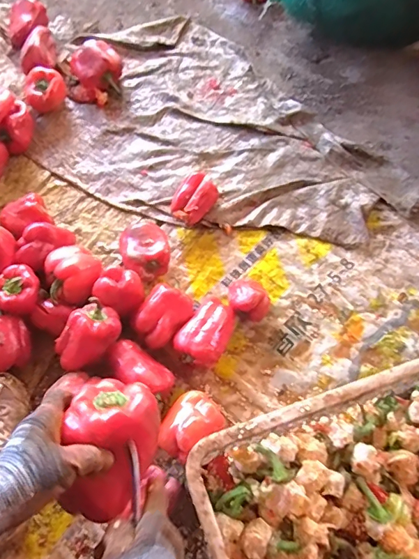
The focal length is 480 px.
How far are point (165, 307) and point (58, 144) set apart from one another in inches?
19.49

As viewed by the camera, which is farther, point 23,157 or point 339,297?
point 23,157

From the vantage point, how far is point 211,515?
50.1 centimetres

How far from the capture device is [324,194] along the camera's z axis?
3.382 ft

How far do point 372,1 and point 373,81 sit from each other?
182 millimetres

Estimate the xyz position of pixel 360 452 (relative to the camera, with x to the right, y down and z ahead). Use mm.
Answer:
(205, 236, 654)

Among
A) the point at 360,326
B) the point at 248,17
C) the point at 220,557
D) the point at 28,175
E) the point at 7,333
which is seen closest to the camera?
the point at 220,557

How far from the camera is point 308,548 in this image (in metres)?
0.613

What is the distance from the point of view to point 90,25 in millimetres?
1231

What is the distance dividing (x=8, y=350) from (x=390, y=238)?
2.541 ft

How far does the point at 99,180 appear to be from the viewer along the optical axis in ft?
3.347

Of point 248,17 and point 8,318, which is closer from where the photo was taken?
point 8,318

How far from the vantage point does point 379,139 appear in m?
1.134

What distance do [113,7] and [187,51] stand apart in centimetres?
25.6

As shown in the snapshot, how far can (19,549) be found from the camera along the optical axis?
71.4cm

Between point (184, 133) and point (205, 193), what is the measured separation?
21.9 centimetres

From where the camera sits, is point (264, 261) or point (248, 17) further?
point (248, 17)

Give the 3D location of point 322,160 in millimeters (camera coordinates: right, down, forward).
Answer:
(250, -264, 1080)

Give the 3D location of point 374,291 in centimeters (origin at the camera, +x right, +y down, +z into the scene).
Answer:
(32.1, 2.3, 95.1)

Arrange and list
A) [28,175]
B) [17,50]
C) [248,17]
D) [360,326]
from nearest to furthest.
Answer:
1. [360,326]
2. [28,175]
3. [17,50]
4. [248,17]

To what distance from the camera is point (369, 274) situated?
96.8cm

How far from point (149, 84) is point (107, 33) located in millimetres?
200

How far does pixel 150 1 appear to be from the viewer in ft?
4.227
